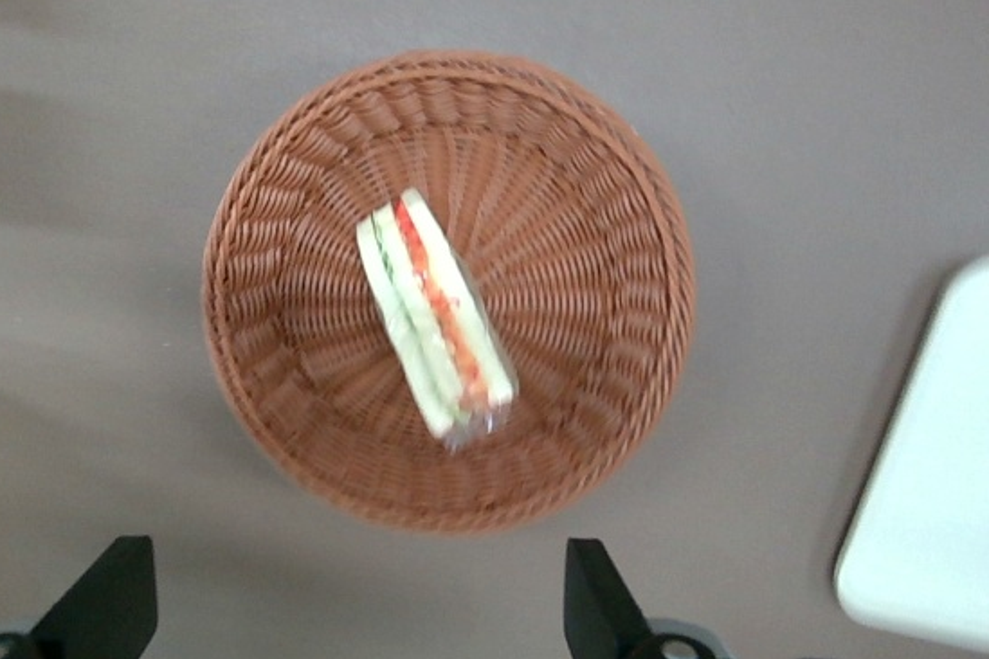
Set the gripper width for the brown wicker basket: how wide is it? 290 mm
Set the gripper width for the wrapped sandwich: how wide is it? 53 mm
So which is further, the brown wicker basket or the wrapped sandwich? the brown wicker basket
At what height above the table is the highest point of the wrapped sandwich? 129 mm
